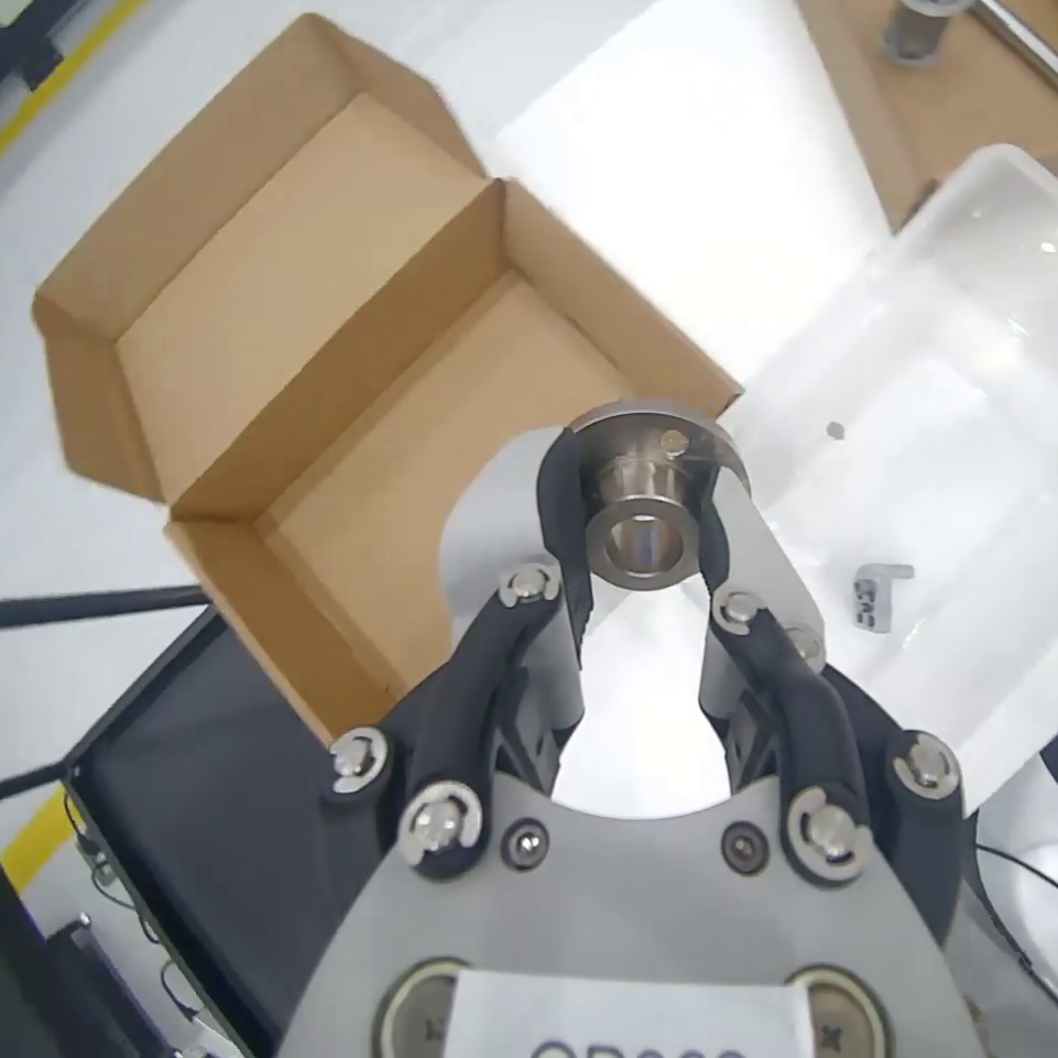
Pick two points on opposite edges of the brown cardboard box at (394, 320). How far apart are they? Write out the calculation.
Actual size ~ 31.9 cm
Edges: (168, 531), (529, 196)
Apparent size = sqrt((529 - 168)**2 + (531 - 196)**2) = 492 px
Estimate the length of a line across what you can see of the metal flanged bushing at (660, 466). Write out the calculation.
Actual size ~ 4.7 cm
Edges: (652, 402), (676, 584)
Apparent size = sqrt((676 - 652)**2 + (584 - 402)**2) = 184 px
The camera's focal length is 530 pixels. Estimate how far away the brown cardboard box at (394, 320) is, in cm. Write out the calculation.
Distance from the camera = focal length * actual size / apparent size = 530 * 31.9 / 492 = 34.4 cm
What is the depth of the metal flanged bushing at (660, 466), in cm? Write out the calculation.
Distance from the camera = focal length * actual size / apparent size = 530 * 4.7 / 184 = 13.5 cm
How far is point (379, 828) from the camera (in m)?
0.064
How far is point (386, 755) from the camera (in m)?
0.070
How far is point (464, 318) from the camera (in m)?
0.391
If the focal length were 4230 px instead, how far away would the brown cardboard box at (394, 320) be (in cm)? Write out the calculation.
Distance from the camera = focal length * actual size / apparent size = 4230 * 31.9 / 492 = 274.3 cm
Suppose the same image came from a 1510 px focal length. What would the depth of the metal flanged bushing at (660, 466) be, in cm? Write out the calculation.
Distance from the camera = focal length * actual size / apparent size = 1510 * 4.7 / 184 = 38.6 cm
